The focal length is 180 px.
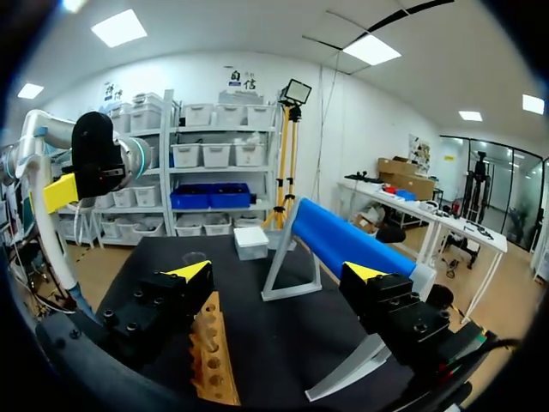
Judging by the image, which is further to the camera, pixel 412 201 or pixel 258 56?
pixel 258 56

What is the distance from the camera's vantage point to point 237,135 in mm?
2035

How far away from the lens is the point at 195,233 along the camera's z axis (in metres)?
1.802

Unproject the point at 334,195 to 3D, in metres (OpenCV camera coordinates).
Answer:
(0.924, -0.088, 2.858)

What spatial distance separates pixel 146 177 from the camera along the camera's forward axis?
185.2 cm

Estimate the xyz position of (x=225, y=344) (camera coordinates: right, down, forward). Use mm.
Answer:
(-95, 257, 237)

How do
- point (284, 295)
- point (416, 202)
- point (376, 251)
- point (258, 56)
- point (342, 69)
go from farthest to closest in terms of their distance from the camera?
point (342, 69), point (258, 56), point (416, 202), point (284, 295), point (376, 251)

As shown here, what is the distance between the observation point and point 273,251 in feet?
2.130

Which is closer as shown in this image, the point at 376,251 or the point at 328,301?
the point at 376,251

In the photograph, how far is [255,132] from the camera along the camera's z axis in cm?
158.1

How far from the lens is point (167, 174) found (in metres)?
1.586

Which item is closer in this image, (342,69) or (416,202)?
(416,202)

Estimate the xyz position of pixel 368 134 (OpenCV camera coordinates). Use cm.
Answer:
(160.1, -117.8, 278.3)

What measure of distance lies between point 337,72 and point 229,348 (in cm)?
336.3

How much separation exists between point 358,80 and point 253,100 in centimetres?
196.2

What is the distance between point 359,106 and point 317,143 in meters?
1.143

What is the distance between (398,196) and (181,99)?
2.870m

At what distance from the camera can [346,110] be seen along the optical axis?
2.549 meters

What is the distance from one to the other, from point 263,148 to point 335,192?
1.383m

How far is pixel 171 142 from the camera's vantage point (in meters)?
1.604

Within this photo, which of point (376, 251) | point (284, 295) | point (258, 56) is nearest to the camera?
point (376, 251)

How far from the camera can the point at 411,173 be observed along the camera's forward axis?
9.766 feet

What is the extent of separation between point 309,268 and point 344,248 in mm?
378
